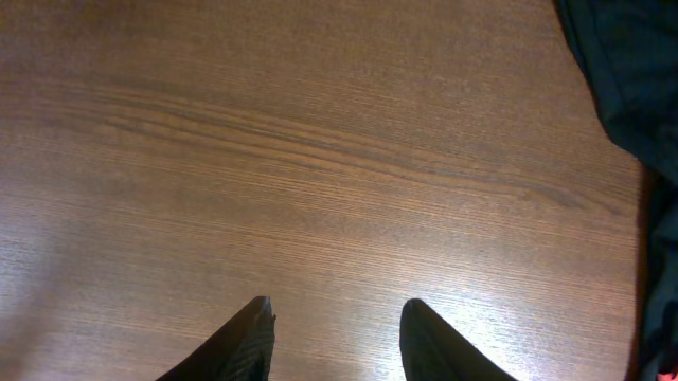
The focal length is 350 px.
Q: Which horizontal and vertical shift centers the end effector on the black garment seen at (620, 31)? Tell me briefly.
A: Correction is 9.9 inches to the right and 2.9 inches up.
Q: how far away is the black garment seen at (620, 31) from the camera in this shot
Tell me briefly.
A: Looks like 11.9 inches.
